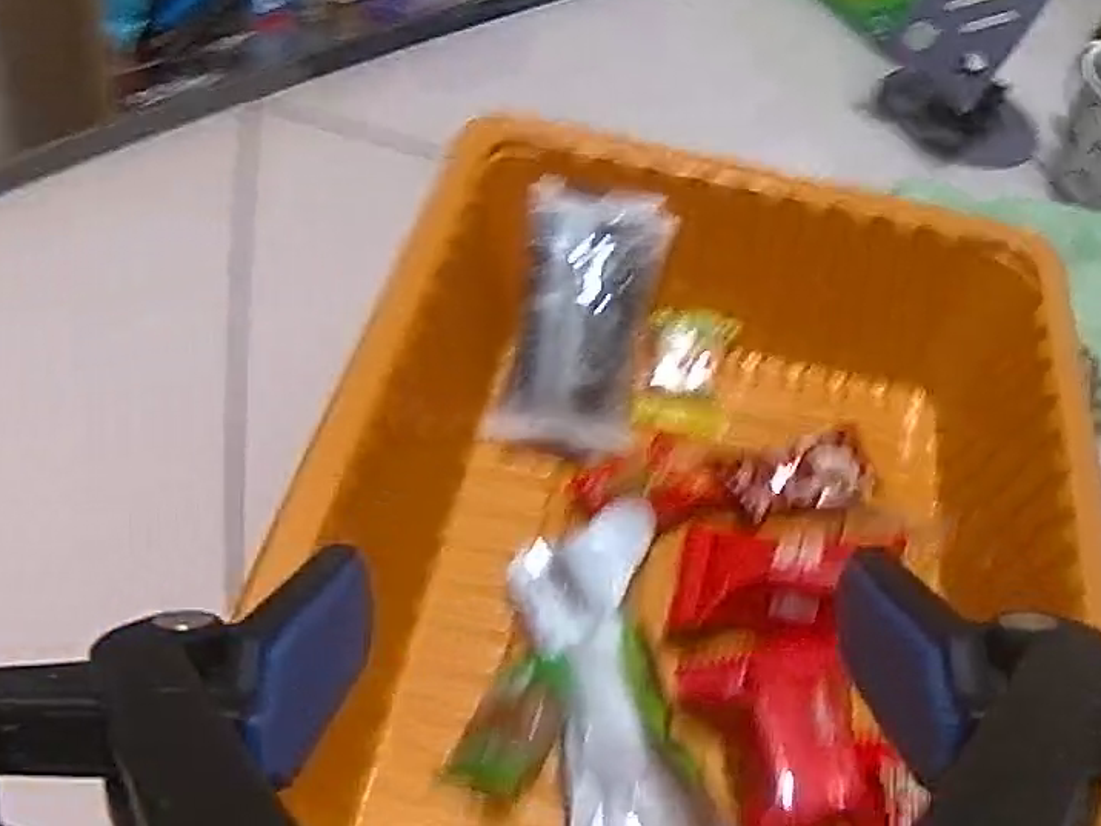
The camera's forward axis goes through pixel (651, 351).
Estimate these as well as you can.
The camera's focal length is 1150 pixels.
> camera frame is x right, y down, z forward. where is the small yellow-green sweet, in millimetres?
(25, 21, 395)
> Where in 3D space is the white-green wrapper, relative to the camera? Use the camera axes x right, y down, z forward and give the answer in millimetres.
(-3, 106, 283)
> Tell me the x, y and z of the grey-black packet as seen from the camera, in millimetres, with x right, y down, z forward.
(-10, 9, 370)
